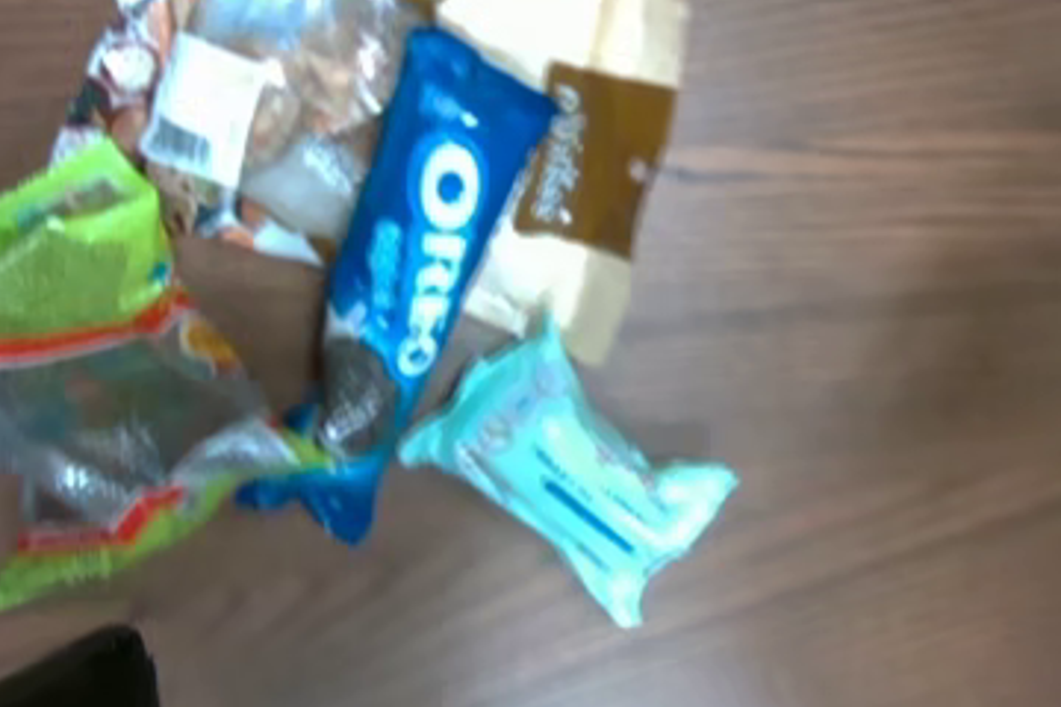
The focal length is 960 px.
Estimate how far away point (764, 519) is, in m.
0.44
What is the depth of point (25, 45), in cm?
36.5
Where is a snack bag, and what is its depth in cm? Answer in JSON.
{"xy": [30, 343], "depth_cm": 31.8}
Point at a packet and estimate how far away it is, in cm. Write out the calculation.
Position in the image: (517, 437)
Endpoints: (463, 382), (684, 549)
Apparent size = sqrt((684 - 463)^2 + (549 - 382)^2) = 277 px
Actual size: about 11.2 cm
Distance from the camera = focal length * actual size / apparent size = 960 * 11.2 / 277 = 38.8 cm
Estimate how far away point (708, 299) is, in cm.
42.7
